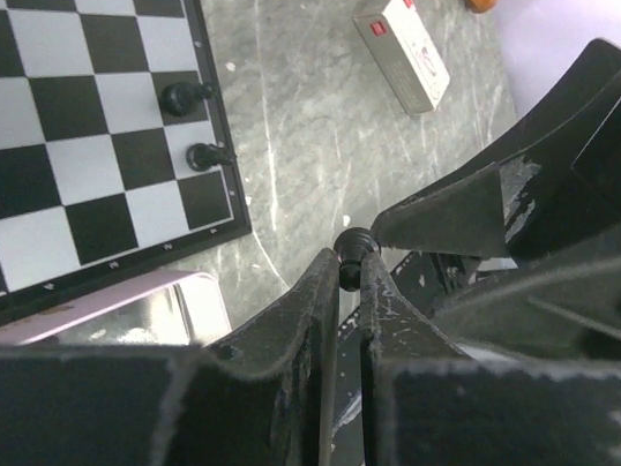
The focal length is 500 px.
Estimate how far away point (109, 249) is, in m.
0.26
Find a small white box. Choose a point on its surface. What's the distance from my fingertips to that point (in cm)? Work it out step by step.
Where the fingertips would meet: at (352, 256), depth ≈ 14.9 cm
Small white box: at (402, 44), depth ≈ 45.8 cm
Forward = object depth - fingertip depth = 45.8 - 14.9 = 30.9 cm
Right of the fingertips ≈ 3.3 cm
Down from the fingertips ≈ -15.9 cm
Straight-line distance = sqrt(forward^2 + right^2 + down^2) = sqrt(30.9^2 + 3.3^2 + (-15.9)^2) = 34.9 cm
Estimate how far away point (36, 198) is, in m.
0.23
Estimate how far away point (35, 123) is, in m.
0.24
